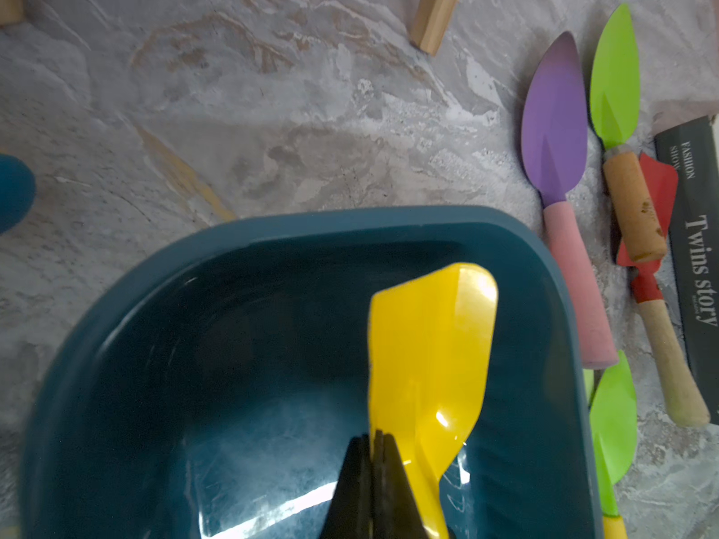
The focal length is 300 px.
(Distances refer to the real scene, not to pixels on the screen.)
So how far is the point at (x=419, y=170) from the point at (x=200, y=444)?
16.1 cm or so.
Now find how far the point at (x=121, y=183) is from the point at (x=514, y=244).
That's roughly 15.1 cm.
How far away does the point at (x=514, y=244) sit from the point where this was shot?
The point at (x=514, y=244) sits about 11.3 cm away.
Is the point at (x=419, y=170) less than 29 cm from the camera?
Yes
